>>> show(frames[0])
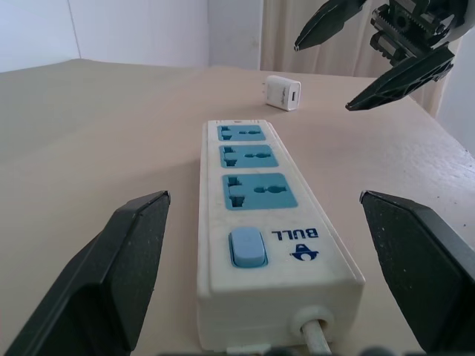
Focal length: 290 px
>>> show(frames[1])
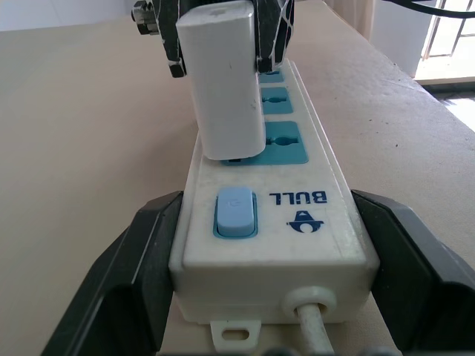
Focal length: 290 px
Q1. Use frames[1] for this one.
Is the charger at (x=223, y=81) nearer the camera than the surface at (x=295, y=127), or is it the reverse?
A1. The charger at (x=223, y=81)

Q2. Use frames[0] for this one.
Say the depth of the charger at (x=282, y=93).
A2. Approximately 15.2 inches

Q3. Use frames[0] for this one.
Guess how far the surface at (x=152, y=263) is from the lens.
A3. Approximately 3.5 inches

